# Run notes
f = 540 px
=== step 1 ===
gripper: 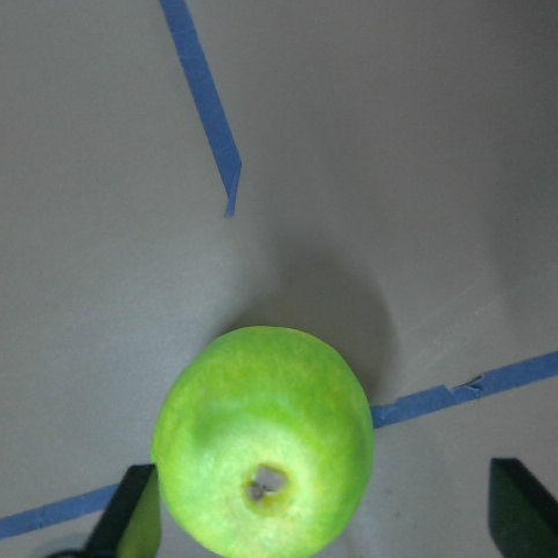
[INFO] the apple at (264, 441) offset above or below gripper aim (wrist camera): Up by 0.007 m
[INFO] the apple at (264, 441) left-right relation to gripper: Left
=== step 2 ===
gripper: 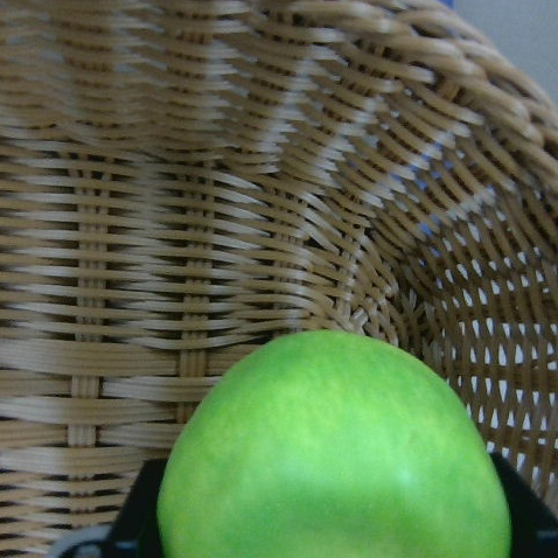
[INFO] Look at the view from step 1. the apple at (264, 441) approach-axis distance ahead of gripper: 0.005 m
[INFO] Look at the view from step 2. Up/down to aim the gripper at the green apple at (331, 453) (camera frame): Up
